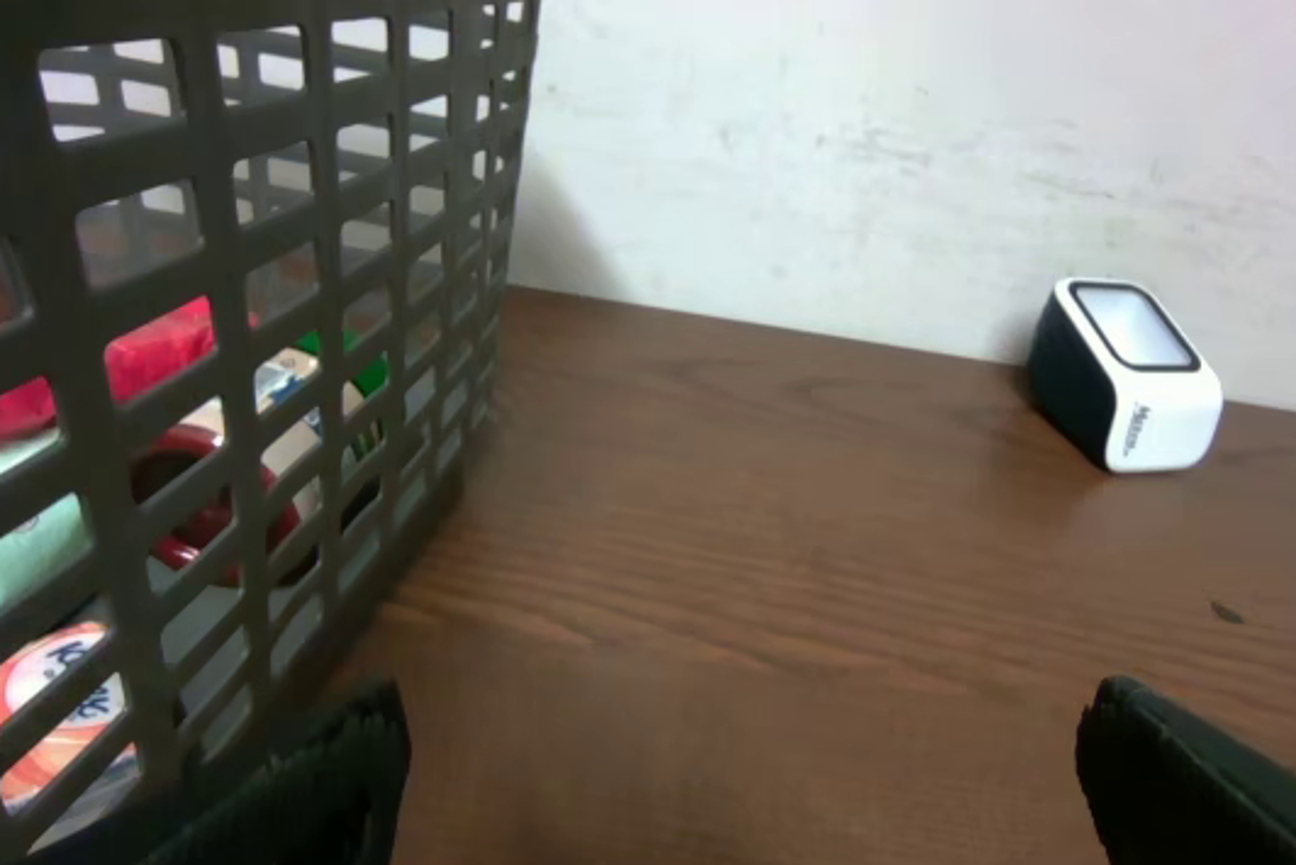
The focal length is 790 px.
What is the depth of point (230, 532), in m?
0.18
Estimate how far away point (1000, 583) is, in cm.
39.3
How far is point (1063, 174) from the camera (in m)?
0.55
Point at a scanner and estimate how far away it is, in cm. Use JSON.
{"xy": [1126, 374], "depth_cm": 48.1}
